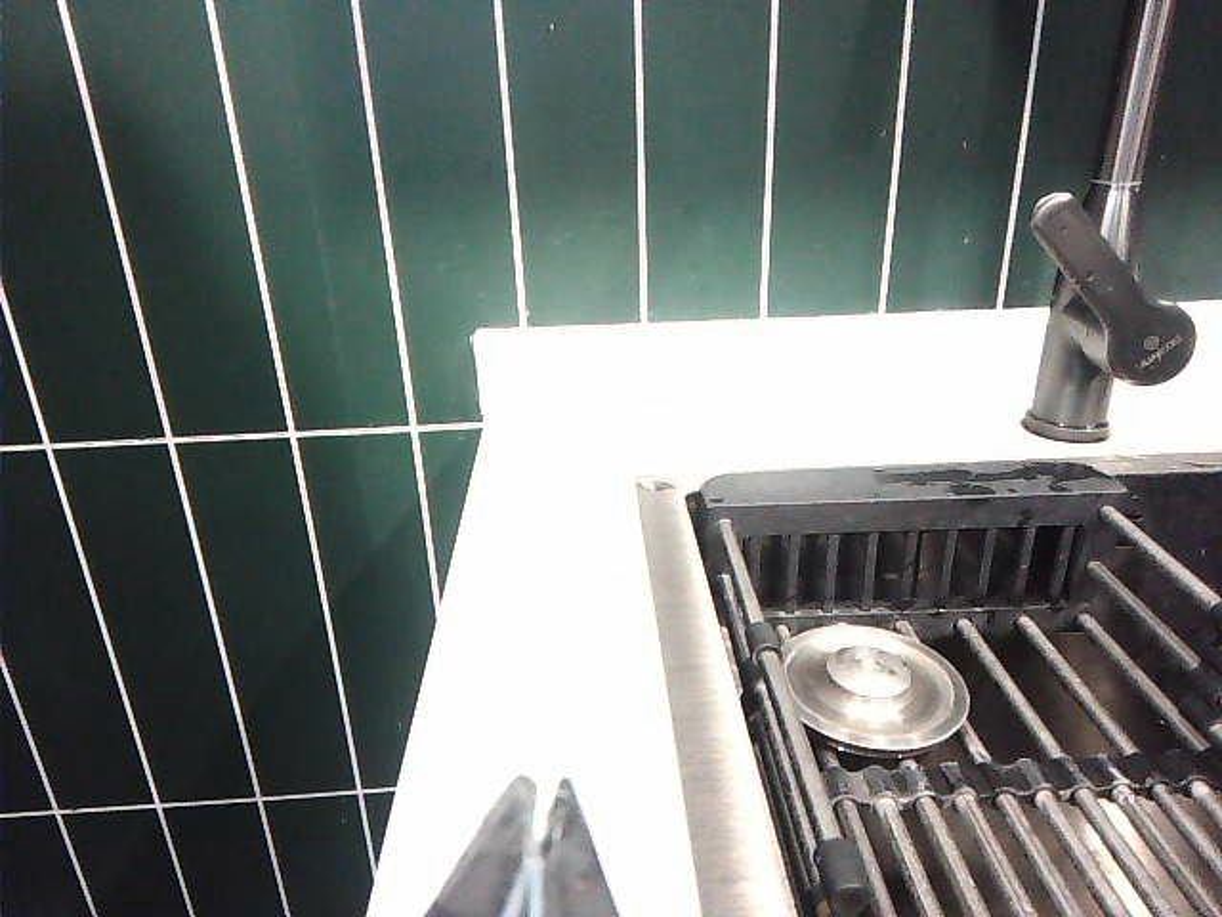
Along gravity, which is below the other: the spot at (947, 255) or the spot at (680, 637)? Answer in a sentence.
The spot at (680, 637) is lower.
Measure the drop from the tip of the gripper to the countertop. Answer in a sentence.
The tips are 0.123 m up.
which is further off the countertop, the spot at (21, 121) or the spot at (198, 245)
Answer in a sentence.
It's the spot at (21, 121).
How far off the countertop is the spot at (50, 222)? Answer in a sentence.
Its height is 0.123 m.
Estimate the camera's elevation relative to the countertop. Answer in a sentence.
The camera is at 0.195 m.
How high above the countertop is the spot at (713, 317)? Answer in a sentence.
Its height is 0.057 m.
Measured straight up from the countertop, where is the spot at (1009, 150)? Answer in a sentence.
It's 0.155 m up.
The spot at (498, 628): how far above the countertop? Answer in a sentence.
It's 0.000 m up.
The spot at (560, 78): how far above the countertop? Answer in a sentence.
Its height is 0.197 m.
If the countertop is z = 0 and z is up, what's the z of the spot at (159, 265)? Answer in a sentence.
It's 0.097 m up.
